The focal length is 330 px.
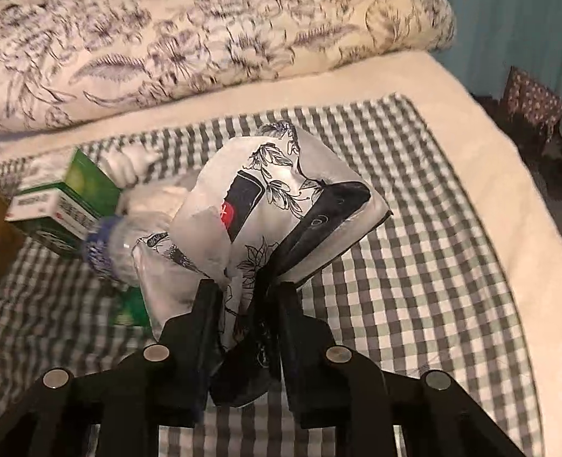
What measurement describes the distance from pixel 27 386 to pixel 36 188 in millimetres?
194

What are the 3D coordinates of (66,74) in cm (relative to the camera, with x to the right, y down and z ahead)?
(-34.9, -25.0, 42.0)

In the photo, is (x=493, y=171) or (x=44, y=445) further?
(x=493, y=171)

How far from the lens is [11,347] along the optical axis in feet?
0.787

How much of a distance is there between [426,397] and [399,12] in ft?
2.039

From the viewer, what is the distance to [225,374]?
0.379ft

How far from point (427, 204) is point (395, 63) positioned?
346mm

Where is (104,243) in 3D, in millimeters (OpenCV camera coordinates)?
(-140, 14, 241)

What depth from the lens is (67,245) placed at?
283 millimetres

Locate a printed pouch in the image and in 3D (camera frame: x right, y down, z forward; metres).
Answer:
(269, 199), at (-0.004, -0.011, 0.130)

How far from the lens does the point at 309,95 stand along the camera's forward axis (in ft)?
1.542

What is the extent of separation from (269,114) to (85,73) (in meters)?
0.314

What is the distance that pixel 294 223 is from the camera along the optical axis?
0.125 meters

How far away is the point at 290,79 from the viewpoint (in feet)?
1.667

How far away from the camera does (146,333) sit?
10.26 inches

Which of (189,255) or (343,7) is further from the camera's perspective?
(343,7)

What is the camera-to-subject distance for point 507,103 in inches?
53.63

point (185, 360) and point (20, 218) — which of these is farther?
point (20, 218)
